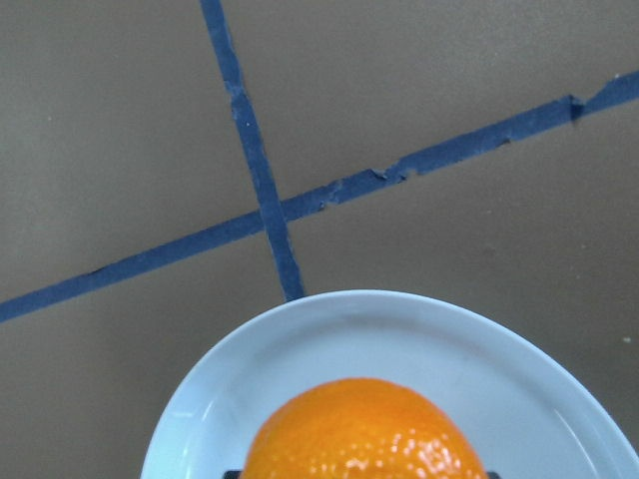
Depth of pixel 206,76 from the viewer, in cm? 21.8 centimetres.
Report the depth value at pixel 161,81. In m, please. 0.225 metres.
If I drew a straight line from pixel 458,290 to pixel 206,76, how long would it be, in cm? 15.0 centimetres.
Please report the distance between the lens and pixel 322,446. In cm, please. 12.5 centimetres.
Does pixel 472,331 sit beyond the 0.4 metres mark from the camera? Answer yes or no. No.
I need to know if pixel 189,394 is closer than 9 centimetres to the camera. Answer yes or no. No.
